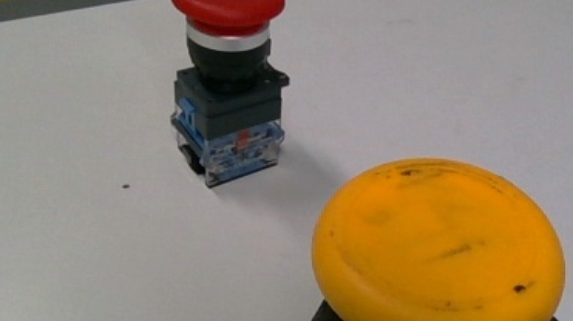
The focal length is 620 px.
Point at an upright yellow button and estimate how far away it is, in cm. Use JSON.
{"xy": [439, 256], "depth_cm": 8.4}
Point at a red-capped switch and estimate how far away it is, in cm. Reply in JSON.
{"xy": [226, 70], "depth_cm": 22.4}
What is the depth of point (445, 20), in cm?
40.8
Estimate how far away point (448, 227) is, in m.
0.088
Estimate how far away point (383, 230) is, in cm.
8.8
